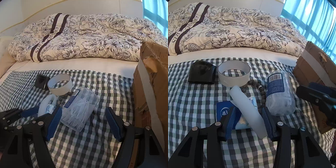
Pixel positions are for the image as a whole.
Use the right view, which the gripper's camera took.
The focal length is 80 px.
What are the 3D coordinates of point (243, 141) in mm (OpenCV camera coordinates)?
(-13, 99, 111)

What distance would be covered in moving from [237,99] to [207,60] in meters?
0.19

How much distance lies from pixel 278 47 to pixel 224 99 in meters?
0.37

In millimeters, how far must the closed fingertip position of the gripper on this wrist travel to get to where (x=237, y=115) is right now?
22

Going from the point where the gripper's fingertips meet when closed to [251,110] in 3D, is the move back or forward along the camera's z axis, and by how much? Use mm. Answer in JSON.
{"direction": "back", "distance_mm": 18}

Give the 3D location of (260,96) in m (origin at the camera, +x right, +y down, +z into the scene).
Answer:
(0.021, 0.030, 0.189)

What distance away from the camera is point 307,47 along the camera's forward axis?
201 mm

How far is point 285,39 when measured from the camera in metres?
0.39

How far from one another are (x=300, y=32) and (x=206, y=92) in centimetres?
174.3

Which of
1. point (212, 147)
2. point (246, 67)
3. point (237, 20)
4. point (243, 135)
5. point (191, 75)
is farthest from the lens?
point (237, 20)

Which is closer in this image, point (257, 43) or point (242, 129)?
point (242, 129)

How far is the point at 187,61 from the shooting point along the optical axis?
0.21 m

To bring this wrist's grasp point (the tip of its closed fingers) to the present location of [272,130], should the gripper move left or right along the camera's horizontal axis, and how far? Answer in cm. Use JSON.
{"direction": "right", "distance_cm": 2.6}

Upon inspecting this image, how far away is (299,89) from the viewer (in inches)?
4.10

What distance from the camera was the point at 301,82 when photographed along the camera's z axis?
0.25 m

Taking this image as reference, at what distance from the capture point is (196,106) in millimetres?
130

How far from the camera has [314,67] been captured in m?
0.18

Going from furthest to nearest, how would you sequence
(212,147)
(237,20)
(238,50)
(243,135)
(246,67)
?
(237,20), (238,50), (246,67), (243,135), (212,147)

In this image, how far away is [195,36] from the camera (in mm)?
248

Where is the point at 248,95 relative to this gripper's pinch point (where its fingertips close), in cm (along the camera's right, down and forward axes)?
(-0.1, -1.4, 5.4)

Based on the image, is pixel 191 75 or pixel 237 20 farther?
pixel 237 20

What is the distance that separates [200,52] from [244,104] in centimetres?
31.5

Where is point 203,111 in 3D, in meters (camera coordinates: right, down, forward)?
(-0.096, 0.053, 0.128)

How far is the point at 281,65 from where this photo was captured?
28.9 centimetres

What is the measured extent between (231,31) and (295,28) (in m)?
0.66

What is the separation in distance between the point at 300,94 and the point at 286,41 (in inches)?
15.92

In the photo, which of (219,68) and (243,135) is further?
(219,68)
